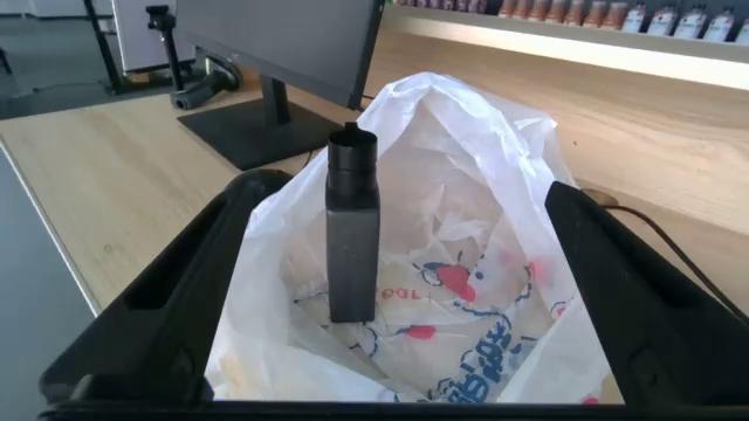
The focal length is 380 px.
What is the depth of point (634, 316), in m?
0.081
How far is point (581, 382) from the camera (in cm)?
20.9
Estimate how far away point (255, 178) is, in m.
0.398
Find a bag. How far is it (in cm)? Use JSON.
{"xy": [480, 335], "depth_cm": 26.7}
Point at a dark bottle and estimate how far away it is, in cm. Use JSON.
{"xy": [352, 192], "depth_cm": 21.8}
